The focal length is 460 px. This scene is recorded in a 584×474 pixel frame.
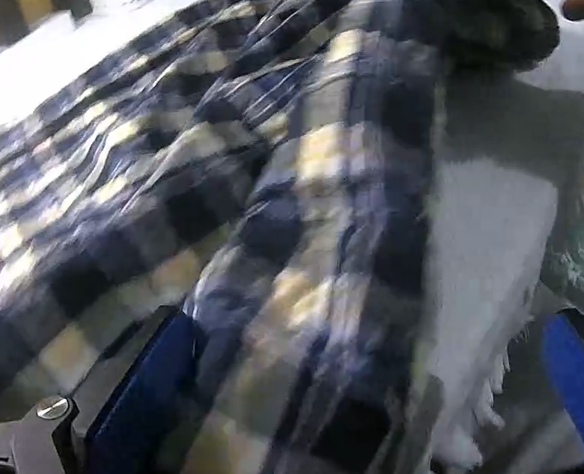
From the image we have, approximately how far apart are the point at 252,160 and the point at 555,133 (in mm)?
168

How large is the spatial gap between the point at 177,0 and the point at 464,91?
0.37 m

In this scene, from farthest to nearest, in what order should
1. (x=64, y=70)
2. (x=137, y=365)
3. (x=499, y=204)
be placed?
(x=64, y=70)
(x=499, y=204)
(x=137, y=365)

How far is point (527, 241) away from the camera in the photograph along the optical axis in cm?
18.1

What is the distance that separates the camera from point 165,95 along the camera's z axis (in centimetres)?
27.8

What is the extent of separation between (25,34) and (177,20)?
0.820ft

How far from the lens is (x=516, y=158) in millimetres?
215

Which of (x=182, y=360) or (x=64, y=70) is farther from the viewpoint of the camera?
(x=64, y=70)

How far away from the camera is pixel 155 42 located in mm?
345

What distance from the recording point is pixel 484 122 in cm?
23.9

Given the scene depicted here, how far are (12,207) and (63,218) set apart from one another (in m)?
0.06

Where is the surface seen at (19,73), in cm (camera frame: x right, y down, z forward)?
(-31.7, -17.1, 43.3)

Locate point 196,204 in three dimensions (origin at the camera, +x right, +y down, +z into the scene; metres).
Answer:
(-0.038, -0.012, 0.181)

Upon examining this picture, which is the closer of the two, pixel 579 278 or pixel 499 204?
pixel 499 204

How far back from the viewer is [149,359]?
100 mm

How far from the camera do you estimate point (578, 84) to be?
0.820 ft

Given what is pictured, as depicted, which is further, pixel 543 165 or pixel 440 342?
pixel 543 165

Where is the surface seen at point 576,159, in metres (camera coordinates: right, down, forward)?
(0.150, -0.039, 0.208)

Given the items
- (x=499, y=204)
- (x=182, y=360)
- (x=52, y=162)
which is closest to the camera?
(x=182, y=360)

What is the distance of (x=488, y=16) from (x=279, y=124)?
0.419ft

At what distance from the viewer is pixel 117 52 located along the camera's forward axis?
348 mm

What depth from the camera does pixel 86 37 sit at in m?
0.45

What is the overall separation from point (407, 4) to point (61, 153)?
0.23 meters
